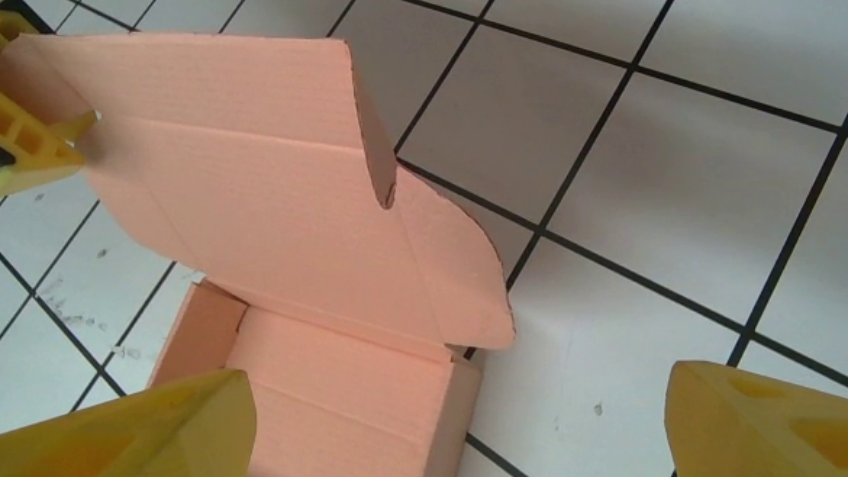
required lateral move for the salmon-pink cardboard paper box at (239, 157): Left.
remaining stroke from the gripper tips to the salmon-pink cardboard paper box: 5 inches.
